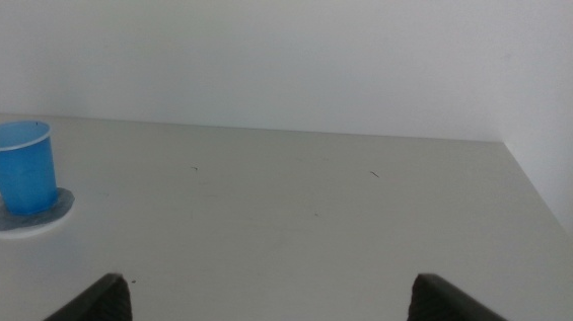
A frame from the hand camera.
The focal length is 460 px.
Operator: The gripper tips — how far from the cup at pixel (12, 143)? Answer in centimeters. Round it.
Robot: Around 40 cm
